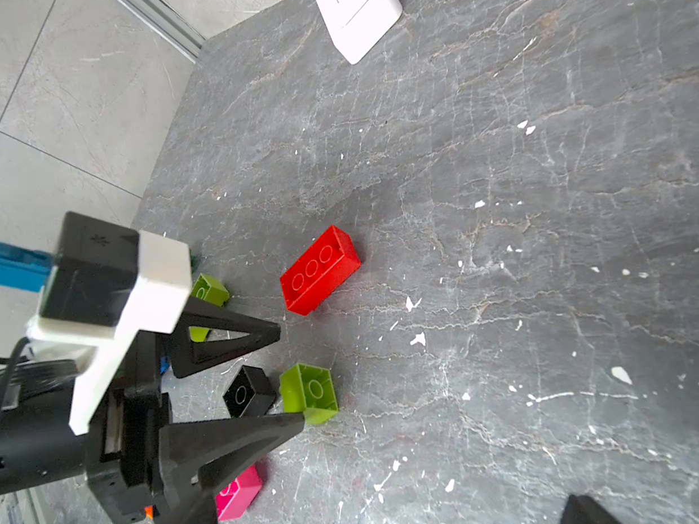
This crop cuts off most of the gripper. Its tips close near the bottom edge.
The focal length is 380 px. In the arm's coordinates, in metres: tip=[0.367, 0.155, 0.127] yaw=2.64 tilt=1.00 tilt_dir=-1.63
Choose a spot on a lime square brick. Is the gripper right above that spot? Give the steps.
Lime square brick: pixel (308, 390)
Spot straight below the gripper: (531, 490)
Offset right in the image ≈ -0.135 m
Offset up in the image ≈ 0.053 m
Image right, in the arm's axes = (cos(yaw), sin(yaw)) = (cos(2.64), sin(2.64)) = (-0.877, 0.481)
Image up, in the arm's axes = (-sin(yaw), cos(yaw)) = (-0.481, -0.877)
Move = offset right · image right + offset up · image up = -0.135 · (-0.877, 0.481) + 0.053 · (-0.481, -0.877) = (0.093, -0.111) m
Goal = tip + move = (0.367, 0.155) + (0.093, -0.111) = (0.460, 0.044) m
Distance to move = √(0.093² + (-0.111)²) = 0.145 m
Lined up (within 0.02 m)? 0.145 ≥ 0.02, so no
